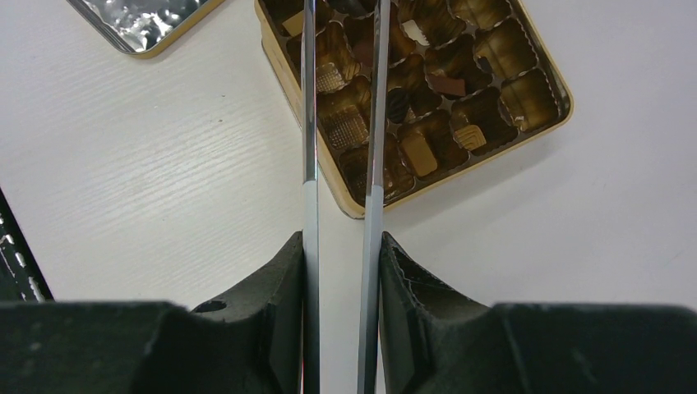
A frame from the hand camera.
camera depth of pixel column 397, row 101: 10.4in.
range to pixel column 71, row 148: 10.4in.
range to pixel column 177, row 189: 10.6in.
